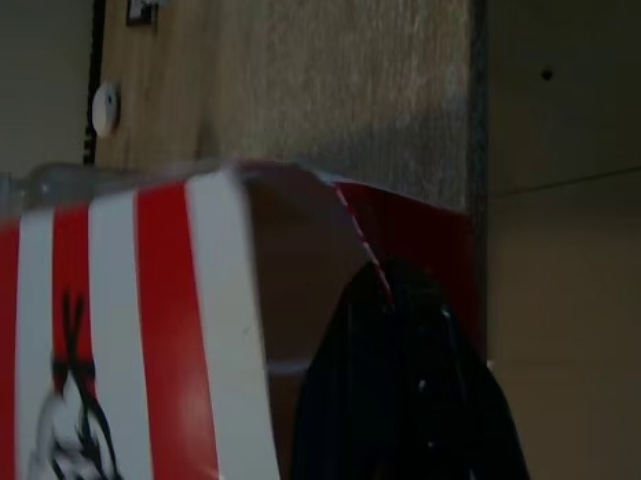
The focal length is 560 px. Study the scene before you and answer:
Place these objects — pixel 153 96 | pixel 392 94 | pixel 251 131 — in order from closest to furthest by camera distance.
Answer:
1. pixel 392 94
2. pixel 251 131
3. pixel 153 96

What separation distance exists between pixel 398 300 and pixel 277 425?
3.5cm

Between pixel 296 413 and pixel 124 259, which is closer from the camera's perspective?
pixel 296 413

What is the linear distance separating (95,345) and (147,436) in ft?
0.083

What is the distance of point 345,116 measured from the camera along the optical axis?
0.731 ft

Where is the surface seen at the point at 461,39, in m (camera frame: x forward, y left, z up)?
(0.171, -0.044, 0.063)

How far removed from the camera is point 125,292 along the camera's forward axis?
130 millimetres

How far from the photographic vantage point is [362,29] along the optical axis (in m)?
0.215

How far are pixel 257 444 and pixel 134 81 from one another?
0.543 metres

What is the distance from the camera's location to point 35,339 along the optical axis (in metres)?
0.154

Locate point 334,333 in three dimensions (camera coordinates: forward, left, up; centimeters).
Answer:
(8.0, -0.2, -1.3)

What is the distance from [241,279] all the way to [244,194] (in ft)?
0.053

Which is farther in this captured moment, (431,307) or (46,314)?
(46,314)

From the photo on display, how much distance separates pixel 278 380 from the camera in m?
0.104

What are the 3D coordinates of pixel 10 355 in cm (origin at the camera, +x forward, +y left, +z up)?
(16.5, 8.8, -3.3)

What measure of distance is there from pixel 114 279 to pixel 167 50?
38.8 centimetres

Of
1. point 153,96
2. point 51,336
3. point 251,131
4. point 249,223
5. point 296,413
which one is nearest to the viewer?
point 296,413

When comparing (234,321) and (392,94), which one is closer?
(234,321)

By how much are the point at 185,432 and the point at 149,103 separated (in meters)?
0.447

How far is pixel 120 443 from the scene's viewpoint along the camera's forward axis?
130 mm

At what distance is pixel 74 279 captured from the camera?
0.139 metres

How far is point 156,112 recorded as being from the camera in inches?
19.37

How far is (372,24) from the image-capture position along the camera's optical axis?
0.210 metres
